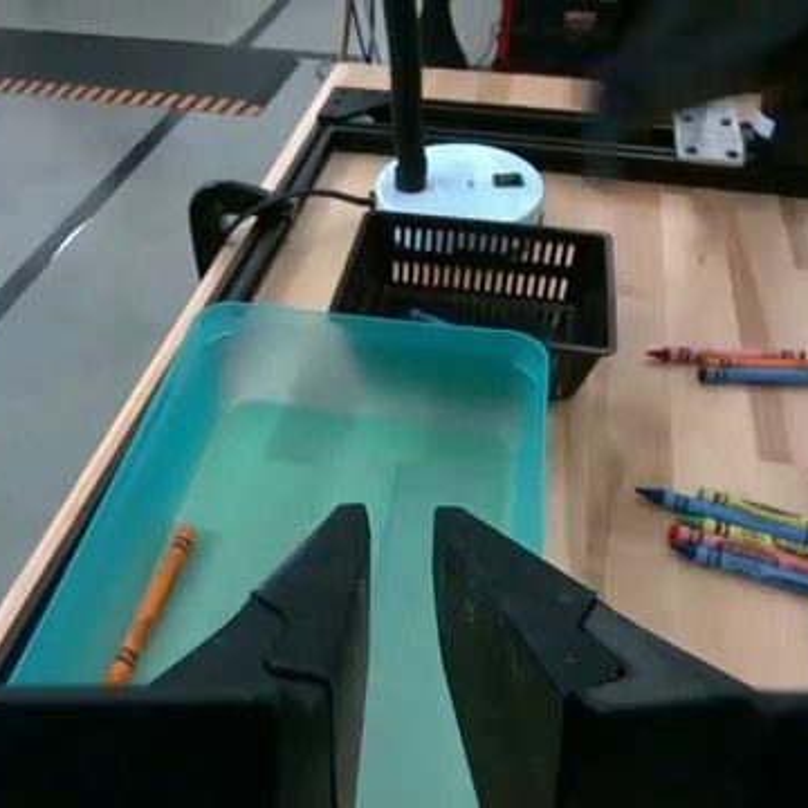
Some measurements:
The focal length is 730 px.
If we keep only the pixel columns to the left of the orange crayon at 178,553's center, is the red crayon at 672,355's center kept?
[A] no
[B] yes
[A]
Looking from the camera, where would a wedge on the red crayon at 672,355 stop it from drifting sideways into the orange crayon at 178,553, right or left?
[A] left
[B] right
[A]
